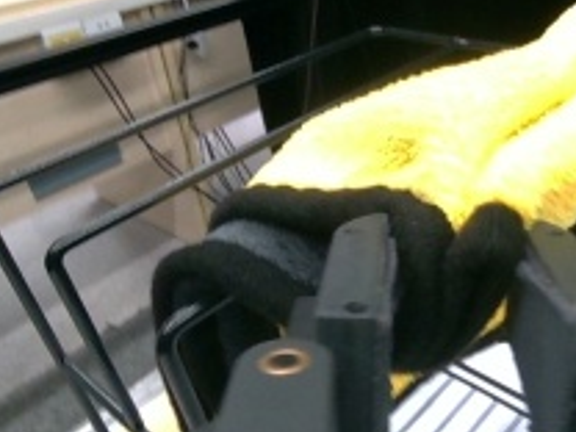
Between the spot at (549,84) and the spot at (114,267), the more distant from the lens is the spot at (114,267).
The spot at (286,12) sits 1.31 meters from the camera.
In camera coordinates, the spot at (214,126) has a depth of 1.64 meters.
Relative to the camera, the spot at (23,242) sits at a depth of 1.93 meters.
As far as I can tell, the spot at (186,270) is 0.12 meters from the camera.
